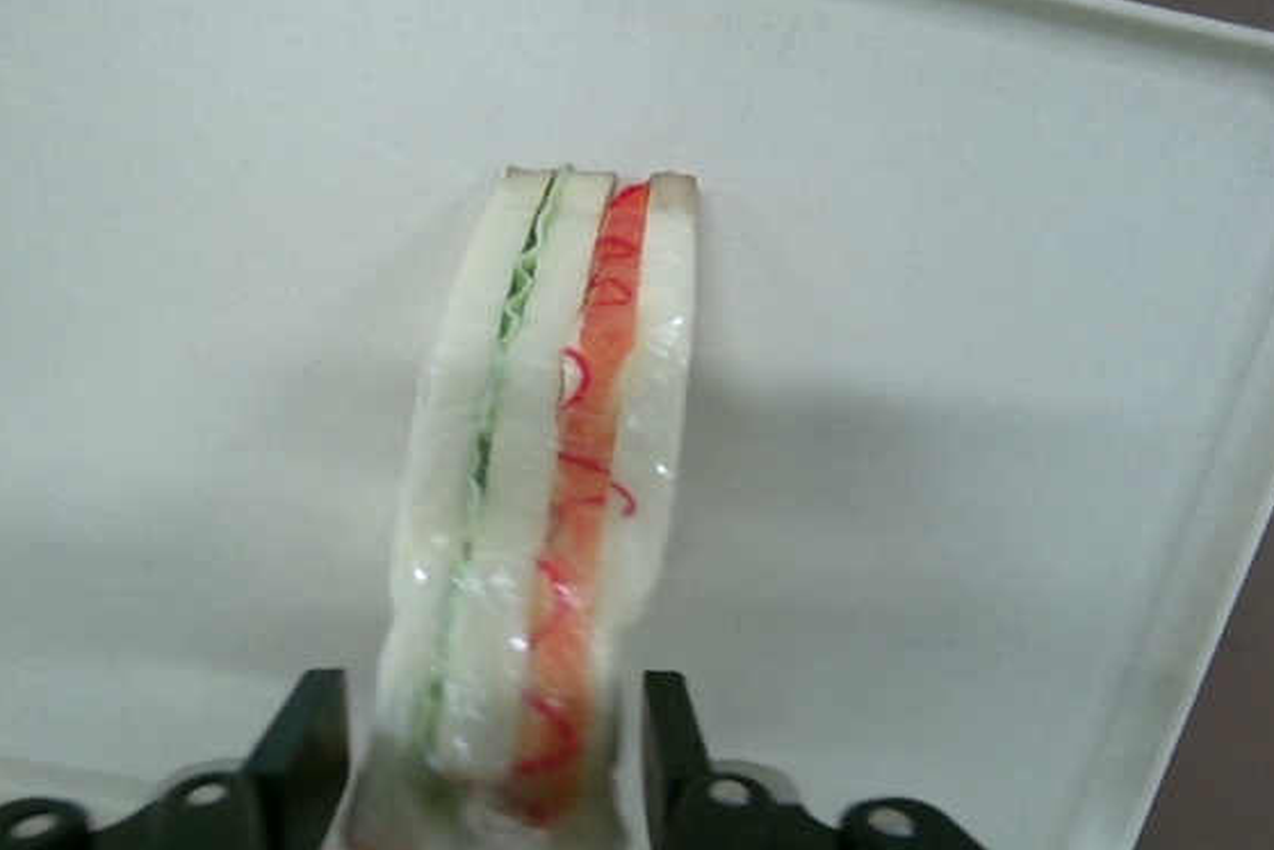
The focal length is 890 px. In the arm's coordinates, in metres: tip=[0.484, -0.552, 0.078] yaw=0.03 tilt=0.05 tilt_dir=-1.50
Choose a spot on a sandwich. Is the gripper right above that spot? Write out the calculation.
Sandwich: pixel (539, 529)
Where the gripper would land: (499, 709)
Gap right in the picture ≈ 0.008 m
Gap up in the picture ≈ 0.040 m
Picture right, in the arm's axes = (cos(yaw), sin(yaw)) = (cos(0.03), sin(0.03)) = (1.000, 0.030)
Picture up, in the arm's axes = (-sin(yaw), cos(yaw)) = (-0.030, 1.000)
Move = gap right × picture right + gap up × picture up = 0.008 × (1.000, 0.030) + 0.040 × (-0.030, 1.000) = (0.007, 0.040) m
Target = tip + move = (0.484, -0.552) + (0.007, 0.040) = (0.491, -0.512) m
Length of the move = √(0.007² + 0.040²) = 0.041 m
Lined up (within 0.02 m)? 0.041 ≥ 0.02, so no
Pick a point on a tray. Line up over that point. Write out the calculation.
Tray: pixel (105, 372)
Where the gripper would land: (499, 709)
Gap right in the picture ≈ -0.102 m
Gap up in the picture ≈ 0.054 m
Picture right, in the arm's axes = (cos(yaw), sin(yaw)) = (cos(0.03), sin(0.03)) = (1.000, 0.030)
Picture up, in the arm's axes = (-sin(yaw), cos(yaw)) = (-0.030, 1.000)
Move = gap right × picture right + gap up × picture up = -0.102 × (1.000, 0.030) + 0.054 × (-0.030, 1.000) = (-0.104, 0.051) m
Target = tip + move = (0.484, -0.552) + (-0.104, 0.051) = (0.380, -0.501) m
Length of the move = √((-0.104)² + 0.051²) = 0.116 m
Lined up before moving (within 0.02 m)? 0.116 ≥ 0.02, so no
